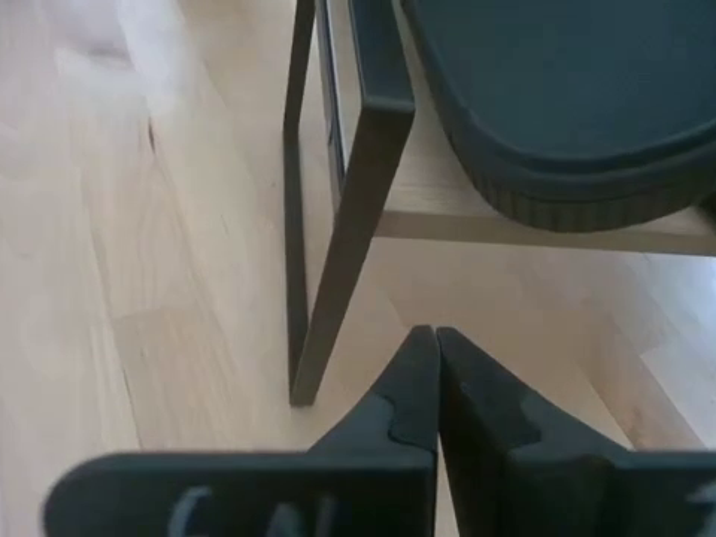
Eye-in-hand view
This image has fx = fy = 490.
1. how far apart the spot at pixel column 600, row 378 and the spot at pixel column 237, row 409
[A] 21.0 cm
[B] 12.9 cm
A
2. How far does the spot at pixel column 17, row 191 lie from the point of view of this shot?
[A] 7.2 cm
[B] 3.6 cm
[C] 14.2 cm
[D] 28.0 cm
D
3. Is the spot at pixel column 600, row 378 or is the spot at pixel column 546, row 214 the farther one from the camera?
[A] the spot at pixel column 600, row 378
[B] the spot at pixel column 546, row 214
A
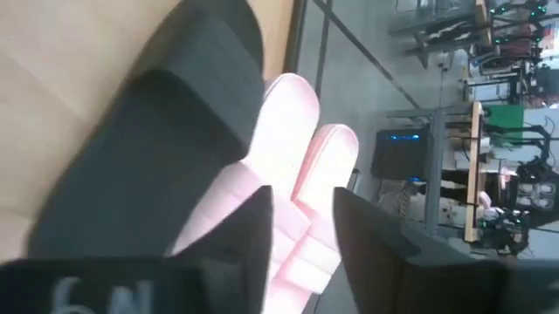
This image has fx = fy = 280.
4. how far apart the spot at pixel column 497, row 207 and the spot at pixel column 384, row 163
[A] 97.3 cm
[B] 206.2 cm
A
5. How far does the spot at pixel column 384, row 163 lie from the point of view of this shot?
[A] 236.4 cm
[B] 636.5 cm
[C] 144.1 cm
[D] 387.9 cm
A
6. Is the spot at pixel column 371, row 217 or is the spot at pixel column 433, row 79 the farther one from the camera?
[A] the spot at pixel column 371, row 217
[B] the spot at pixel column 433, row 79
B
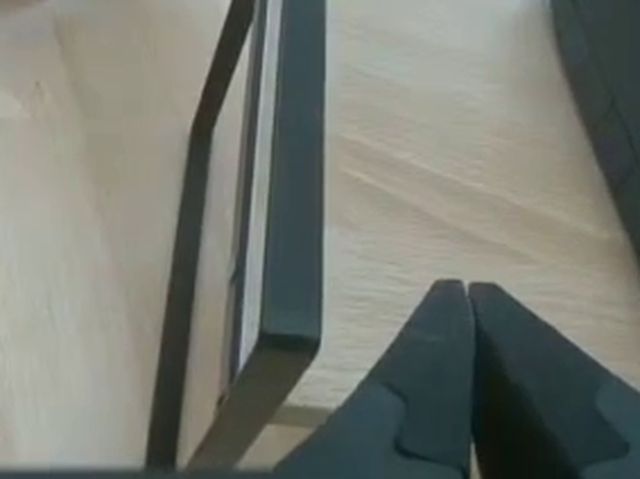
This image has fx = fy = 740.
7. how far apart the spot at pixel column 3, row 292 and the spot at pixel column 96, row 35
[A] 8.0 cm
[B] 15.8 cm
B
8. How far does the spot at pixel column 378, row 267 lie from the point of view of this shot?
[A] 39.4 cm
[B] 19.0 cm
B
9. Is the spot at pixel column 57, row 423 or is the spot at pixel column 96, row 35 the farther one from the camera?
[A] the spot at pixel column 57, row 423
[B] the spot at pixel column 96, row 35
B
